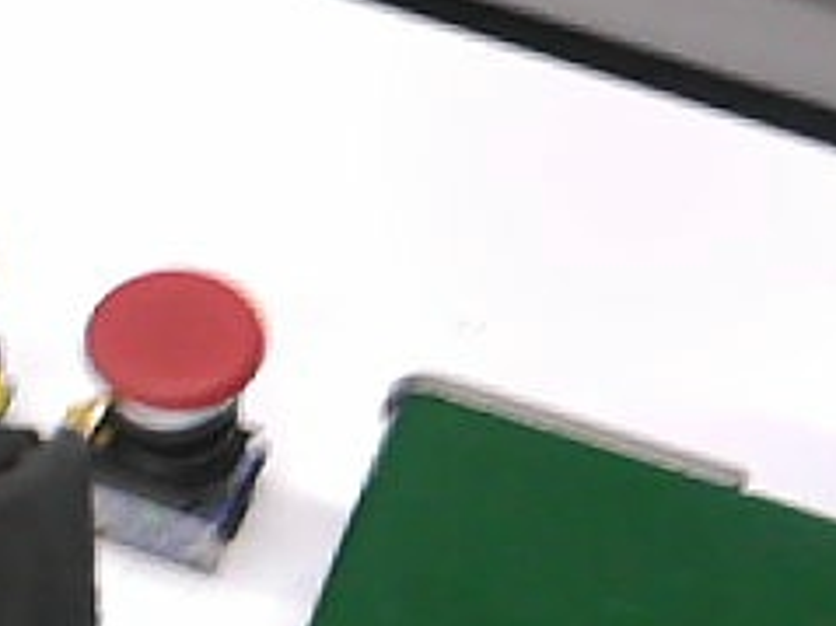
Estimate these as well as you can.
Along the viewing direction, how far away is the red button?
0.370 m.
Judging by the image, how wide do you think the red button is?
0.037 m.
